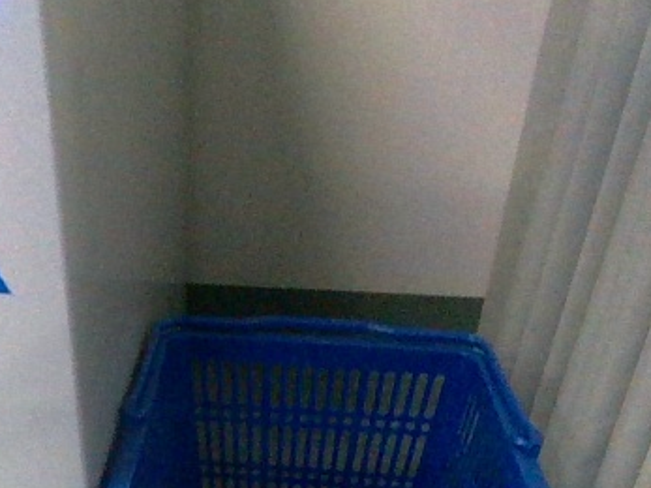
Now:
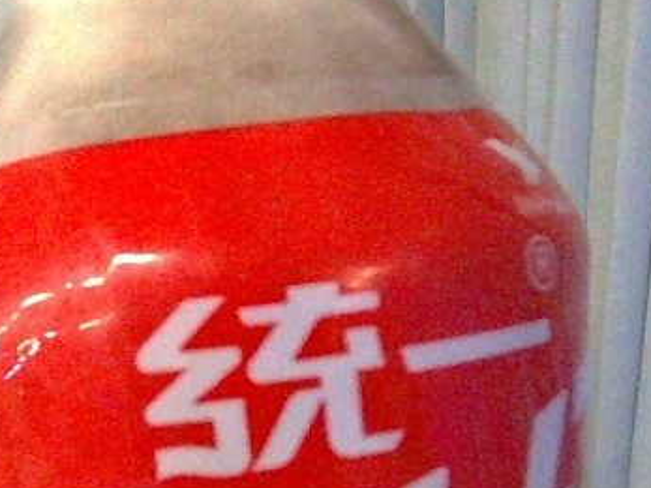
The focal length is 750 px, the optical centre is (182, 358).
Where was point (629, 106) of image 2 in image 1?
out of view
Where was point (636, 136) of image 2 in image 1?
out of view
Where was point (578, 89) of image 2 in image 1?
out of view
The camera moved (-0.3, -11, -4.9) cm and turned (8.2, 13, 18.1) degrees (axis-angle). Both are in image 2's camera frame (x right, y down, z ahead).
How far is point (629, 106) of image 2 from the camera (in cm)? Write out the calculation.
Same point in image 1: out of view, so can't triangulate
Depth ≈ 33.3 cm
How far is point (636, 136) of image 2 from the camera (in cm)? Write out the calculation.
Same point in image 1: out of view, so can't triangulate
Depth ≈ 33.8 cm
